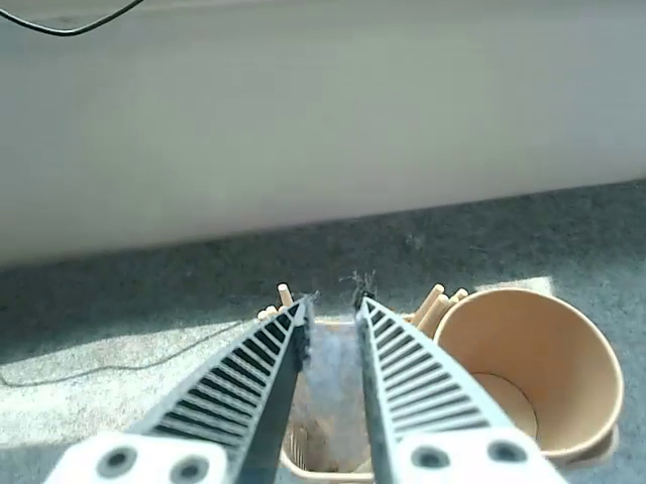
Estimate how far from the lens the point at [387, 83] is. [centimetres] 36.2
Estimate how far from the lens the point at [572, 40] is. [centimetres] 35.2
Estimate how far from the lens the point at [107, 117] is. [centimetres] 35.2
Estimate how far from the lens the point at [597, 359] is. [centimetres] 19.7
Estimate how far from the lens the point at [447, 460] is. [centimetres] 7.3
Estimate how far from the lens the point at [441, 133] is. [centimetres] 41.2
